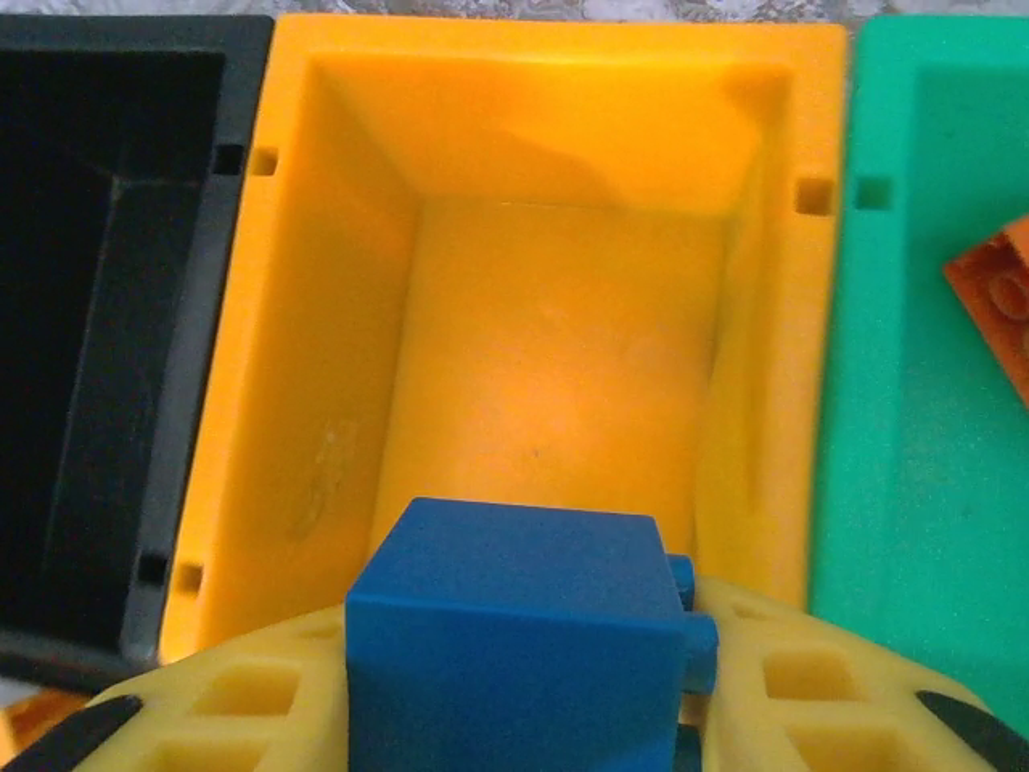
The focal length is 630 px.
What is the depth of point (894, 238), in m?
0.111
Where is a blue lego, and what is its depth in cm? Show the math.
Pixel: (523, 636)
Endpoints: (346, 635), (716, 635)
Apparent size = 716 - 346 = 370 px
Physical size: about 4.2 cm
Depth = focal length * physical size / apparent size = 630 * 4.2 / 370 = 7.2 cm
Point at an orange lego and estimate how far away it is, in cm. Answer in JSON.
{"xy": [988, 277], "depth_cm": 16.6}
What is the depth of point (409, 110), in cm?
14.9
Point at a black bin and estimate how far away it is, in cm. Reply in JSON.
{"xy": [126, 111], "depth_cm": 17.4}
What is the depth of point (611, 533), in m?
0.085
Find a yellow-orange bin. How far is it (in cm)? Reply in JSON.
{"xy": [531, 274], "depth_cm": 20.0}
